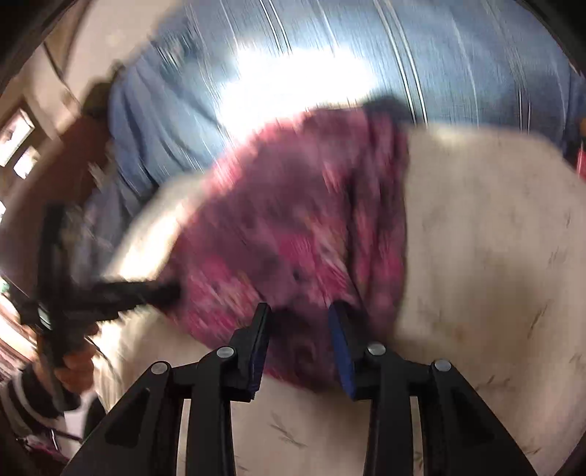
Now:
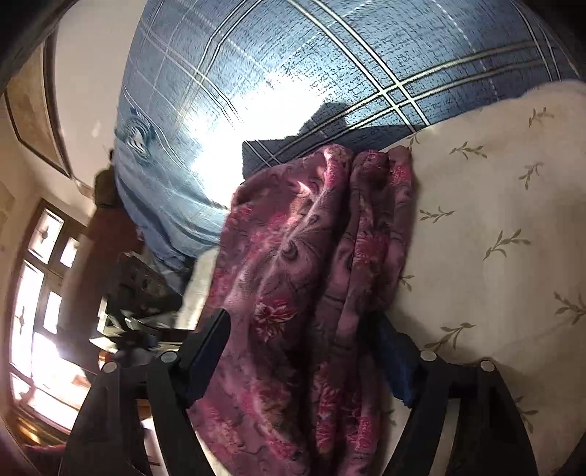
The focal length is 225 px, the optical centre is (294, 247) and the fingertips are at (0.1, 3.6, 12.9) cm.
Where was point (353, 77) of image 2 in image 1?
[395, 78]
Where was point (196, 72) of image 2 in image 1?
[275, 15]
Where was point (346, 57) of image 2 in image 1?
[396, 63]
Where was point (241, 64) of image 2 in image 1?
[318, 27]
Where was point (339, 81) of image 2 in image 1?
[385, 74]
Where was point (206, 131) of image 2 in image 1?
[253, 64]
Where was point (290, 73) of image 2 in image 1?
[353, 52]
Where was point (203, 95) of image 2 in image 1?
[269, 35]
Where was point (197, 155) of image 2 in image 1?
[231, 80]
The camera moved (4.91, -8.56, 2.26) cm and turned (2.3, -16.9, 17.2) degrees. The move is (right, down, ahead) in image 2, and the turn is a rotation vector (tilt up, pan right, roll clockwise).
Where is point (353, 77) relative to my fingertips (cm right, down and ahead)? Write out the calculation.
Match in image 1: (395, 78)
Lens distortion: too large to triangulate
Depth: about 12.1 cm
Right of the camera: about 4.2 cm
Down from the camera: about -12.0 cm
From the fingertips = (right, down, depth) - fingertips = (4.2, -12.0, 12.1) - (0.1, 3.6, 12.9) = (4.1, -15.6, -0.8) cm
Between the fingers? no
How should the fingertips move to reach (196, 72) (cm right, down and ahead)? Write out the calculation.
Match in image 1: (275, 15)
Lens distortion: too large to triangulate
Depth: about 16.5 cm
Right of the camera: about -10.2 cm
Down from the camera: about -18.4 cm
From the fingertips = (right, down, depth) - fingertips = (-10.2, -18.4, 16.5) - (0.1, 3.6, 12.9) = (-10.3, -22.0, 3.6) cm
Between the fingers? no
